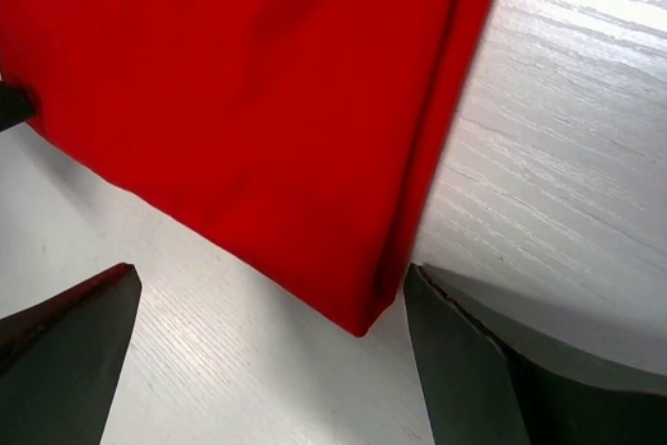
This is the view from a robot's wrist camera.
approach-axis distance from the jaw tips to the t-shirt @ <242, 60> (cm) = 6.9
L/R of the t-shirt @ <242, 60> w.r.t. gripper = left
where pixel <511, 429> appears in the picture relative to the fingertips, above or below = below
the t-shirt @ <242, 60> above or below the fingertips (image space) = above
